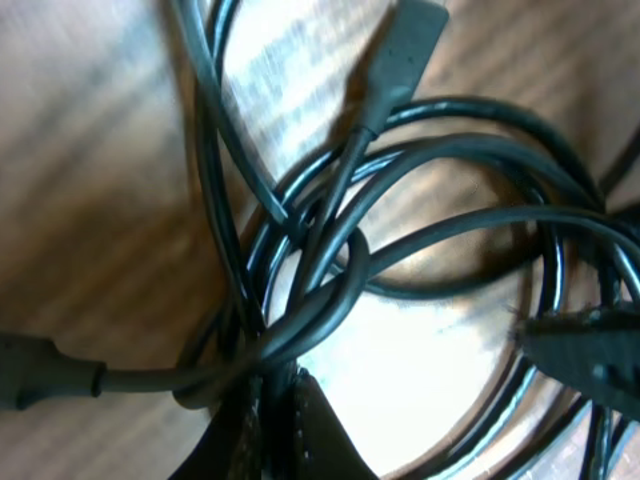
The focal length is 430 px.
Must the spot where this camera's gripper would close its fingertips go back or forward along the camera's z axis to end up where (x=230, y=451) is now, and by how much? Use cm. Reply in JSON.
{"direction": "back", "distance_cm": 3.5}

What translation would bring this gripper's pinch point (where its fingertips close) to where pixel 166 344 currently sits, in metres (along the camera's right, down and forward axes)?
(-0.028, -0.009, 0.005)

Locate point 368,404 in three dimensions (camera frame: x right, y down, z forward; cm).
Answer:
(1.3, 4.6, 12.1)

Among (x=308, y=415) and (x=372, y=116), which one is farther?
(x=372, y=116)

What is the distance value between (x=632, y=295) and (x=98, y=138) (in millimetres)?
139

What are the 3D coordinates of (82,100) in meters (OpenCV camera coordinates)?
(-0.049, -0.029, 0.085)

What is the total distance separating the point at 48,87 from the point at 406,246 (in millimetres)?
82

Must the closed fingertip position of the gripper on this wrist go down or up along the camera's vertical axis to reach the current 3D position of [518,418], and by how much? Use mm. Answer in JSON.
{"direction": "down", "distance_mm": 21}

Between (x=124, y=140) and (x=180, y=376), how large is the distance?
51 millimetres

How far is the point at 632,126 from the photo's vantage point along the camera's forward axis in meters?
0.130

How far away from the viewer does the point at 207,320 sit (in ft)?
0.327

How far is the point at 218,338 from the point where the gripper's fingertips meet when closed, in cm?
1.9

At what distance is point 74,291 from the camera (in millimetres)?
91

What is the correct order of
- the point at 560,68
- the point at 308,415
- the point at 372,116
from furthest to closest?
the point at 560,68
the point at 372,116
the point at 308,415

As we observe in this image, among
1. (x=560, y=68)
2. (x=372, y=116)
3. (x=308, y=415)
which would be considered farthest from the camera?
(x=560, y=68)

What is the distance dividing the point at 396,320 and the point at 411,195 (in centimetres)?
3.4

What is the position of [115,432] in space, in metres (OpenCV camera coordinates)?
(-0.050, 0.047, 0.100)

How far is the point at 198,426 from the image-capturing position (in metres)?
0.106

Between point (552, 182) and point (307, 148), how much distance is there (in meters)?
0.064

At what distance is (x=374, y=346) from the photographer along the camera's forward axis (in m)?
0.118

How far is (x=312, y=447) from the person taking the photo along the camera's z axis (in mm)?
62

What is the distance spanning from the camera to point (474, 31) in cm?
11.0

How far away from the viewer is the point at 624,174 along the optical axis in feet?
0.435

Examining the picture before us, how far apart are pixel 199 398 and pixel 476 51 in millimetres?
103

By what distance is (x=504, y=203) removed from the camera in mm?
122

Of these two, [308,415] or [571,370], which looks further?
[571,370]

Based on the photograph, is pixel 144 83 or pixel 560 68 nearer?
pixel 144 83
